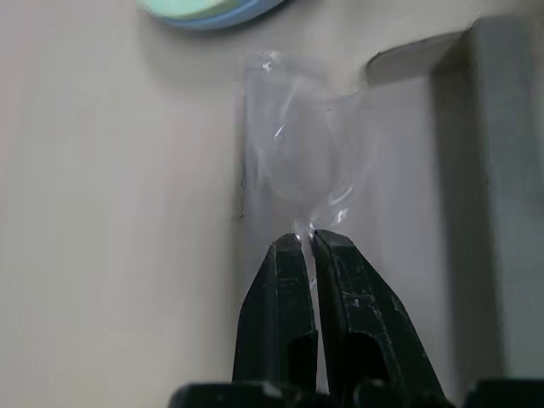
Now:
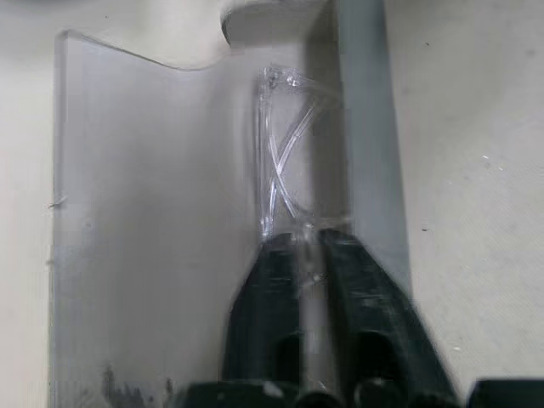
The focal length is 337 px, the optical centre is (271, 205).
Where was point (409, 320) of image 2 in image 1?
on the gripper
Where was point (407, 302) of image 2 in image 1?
on the gripper
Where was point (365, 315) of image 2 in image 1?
on the gripper
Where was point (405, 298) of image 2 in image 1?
on the gripper
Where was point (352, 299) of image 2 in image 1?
on the gripper
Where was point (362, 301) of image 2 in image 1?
on the gripper
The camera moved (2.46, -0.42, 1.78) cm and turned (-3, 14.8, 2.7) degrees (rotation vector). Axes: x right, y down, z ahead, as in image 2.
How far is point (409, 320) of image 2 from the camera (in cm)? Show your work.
In image 1: it moves with the camera, so can't triangulate
Estimated depth: about 6.3 cm
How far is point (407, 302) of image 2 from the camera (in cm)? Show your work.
In image 1: it moves with the camera, so can't triangulate
Estimated depth: about 6.7 cm
